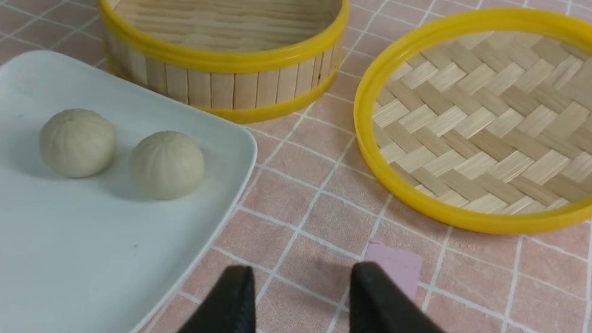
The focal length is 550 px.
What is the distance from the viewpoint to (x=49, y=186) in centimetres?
39.4

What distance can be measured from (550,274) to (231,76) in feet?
0.885

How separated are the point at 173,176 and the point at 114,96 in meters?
0.124

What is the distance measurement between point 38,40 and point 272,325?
36.4 centimetres

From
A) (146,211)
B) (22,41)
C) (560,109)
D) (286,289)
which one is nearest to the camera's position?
(286,289)

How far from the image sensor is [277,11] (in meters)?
0.547

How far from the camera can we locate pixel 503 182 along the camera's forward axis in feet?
1.380

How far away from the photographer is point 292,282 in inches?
14.25

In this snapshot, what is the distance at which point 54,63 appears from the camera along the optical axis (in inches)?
18.22

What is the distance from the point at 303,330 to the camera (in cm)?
33.9

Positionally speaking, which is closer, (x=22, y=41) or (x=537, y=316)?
(x=537, y=316)

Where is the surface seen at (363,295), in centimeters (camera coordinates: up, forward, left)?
(-2.4, 10.2, -1.2)

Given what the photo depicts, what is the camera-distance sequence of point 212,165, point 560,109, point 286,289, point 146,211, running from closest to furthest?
point 286,289
point 146,211
point 212,165
point 560,109

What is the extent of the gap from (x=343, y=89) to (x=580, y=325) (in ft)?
0.880

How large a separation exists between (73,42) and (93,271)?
0.875 feet

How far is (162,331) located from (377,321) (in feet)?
0.864

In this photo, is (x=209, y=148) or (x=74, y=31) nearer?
(x=209, y=148)

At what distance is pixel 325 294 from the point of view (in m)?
0.358

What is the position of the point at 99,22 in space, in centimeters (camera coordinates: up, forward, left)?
(14.4, 54.9, 19.6)

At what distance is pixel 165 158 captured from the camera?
37.3 centimetres

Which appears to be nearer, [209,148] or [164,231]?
[164,231]

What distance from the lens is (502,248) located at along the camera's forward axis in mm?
399

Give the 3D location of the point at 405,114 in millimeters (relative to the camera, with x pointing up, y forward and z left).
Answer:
(45, 477, -94)
